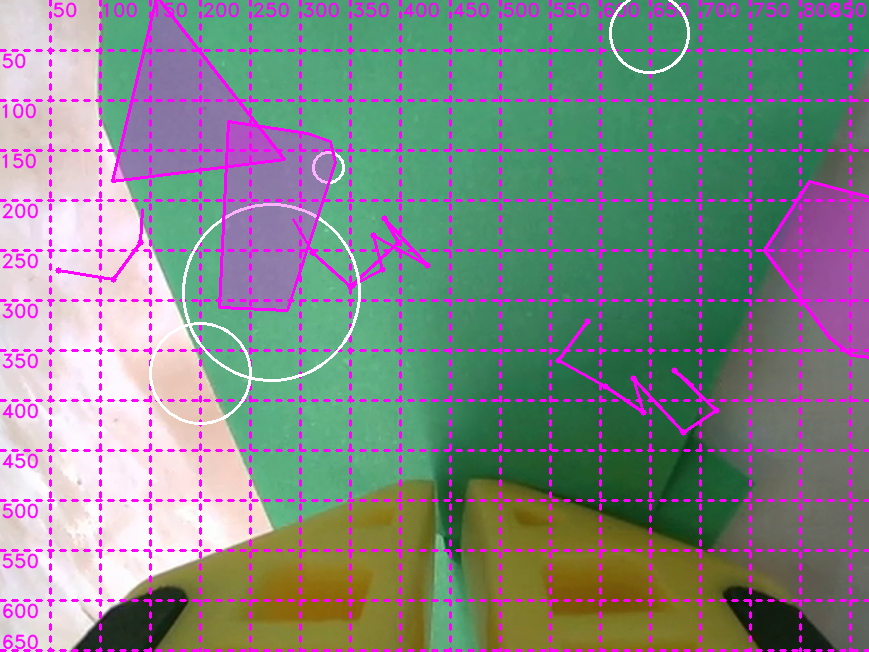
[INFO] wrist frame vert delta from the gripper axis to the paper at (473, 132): 5 cm up
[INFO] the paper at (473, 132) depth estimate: 8 cm
